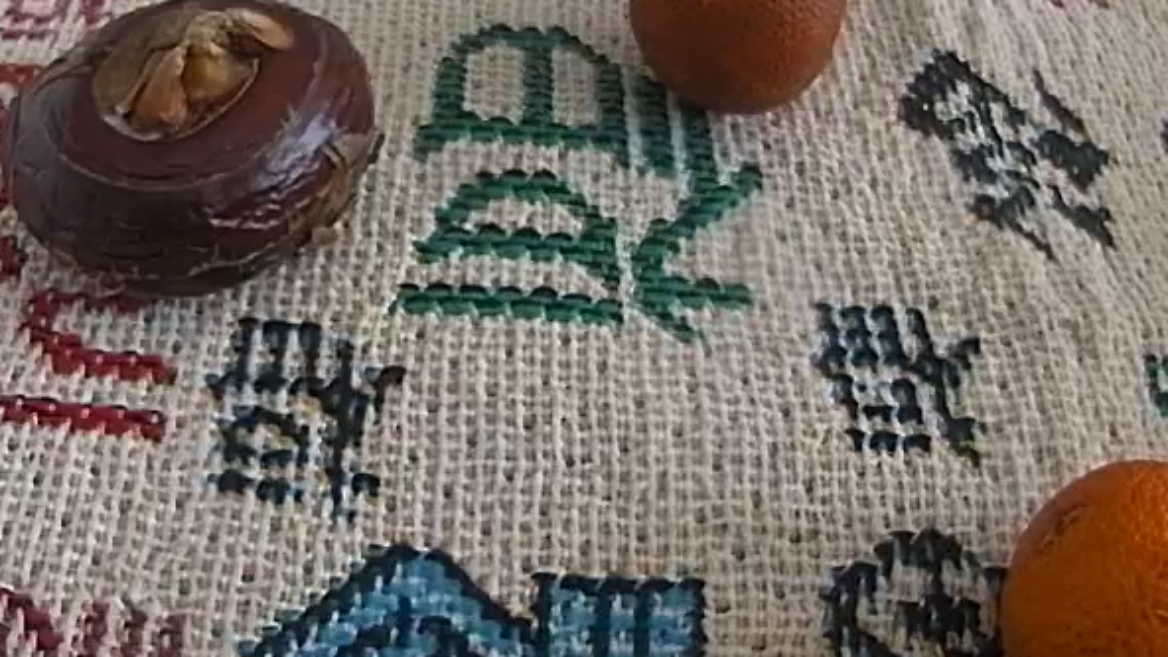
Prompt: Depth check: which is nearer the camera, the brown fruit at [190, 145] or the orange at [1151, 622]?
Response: The orange.

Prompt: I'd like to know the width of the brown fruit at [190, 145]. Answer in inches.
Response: About 1.7 in.

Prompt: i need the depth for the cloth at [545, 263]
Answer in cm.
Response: About 14.7 cm.

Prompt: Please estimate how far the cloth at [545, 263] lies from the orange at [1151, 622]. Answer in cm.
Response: About 8.1 cm.

